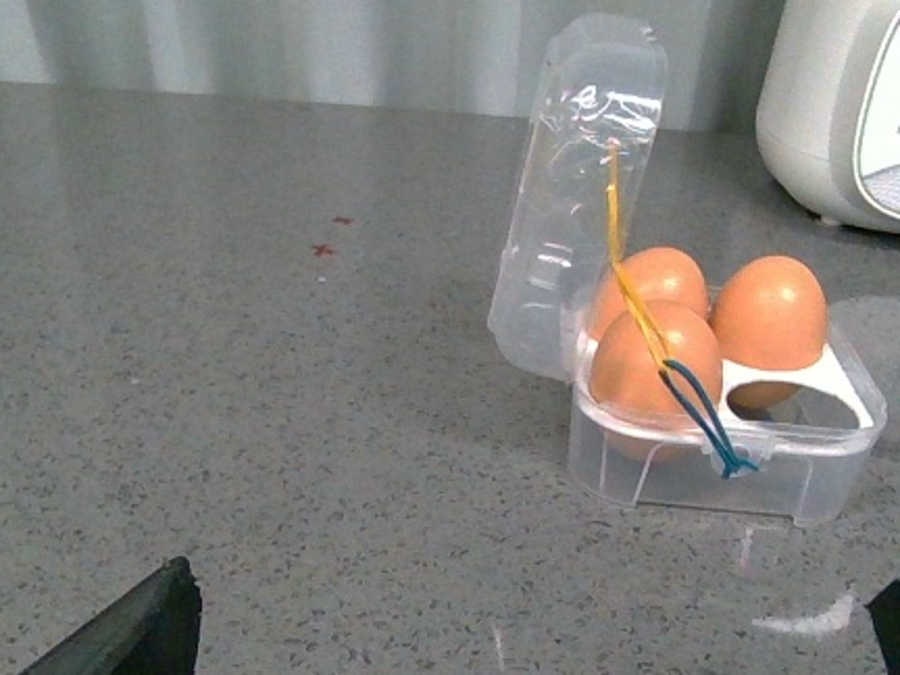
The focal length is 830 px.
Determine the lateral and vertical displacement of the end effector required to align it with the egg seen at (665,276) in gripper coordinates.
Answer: Go 6.1 cm right and 3.2 cm down.
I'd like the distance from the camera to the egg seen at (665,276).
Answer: 28.4 cm from the camera.
